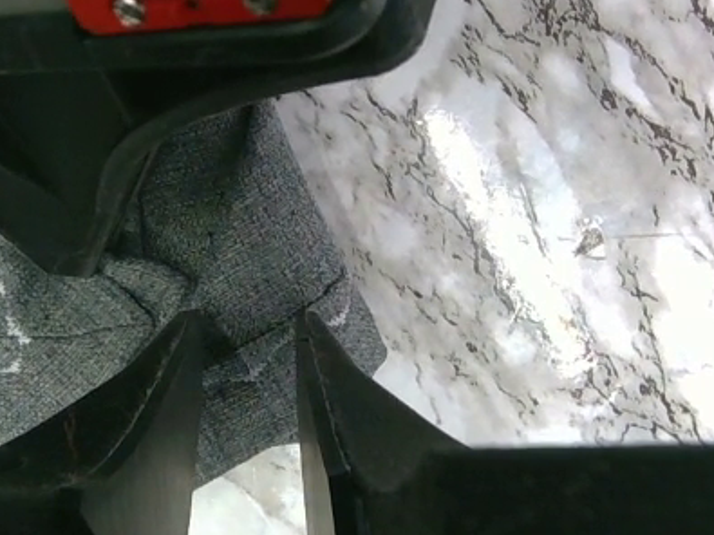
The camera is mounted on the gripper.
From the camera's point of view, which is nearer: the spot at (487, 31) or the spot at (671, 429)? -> the spot at (487, 31)
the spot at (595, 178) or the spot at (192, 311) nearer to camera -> the spot at (192, 311)
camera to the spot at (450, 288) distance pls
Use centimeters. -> around 17.8 centimetres
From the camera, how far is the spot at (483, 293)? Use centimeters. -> around 17.9 centimetres
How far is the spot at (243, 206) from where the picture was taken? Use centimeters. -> around 14.6 centimetres
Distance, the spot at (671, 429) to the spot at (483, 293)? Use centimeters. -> around 6.1 centimetres
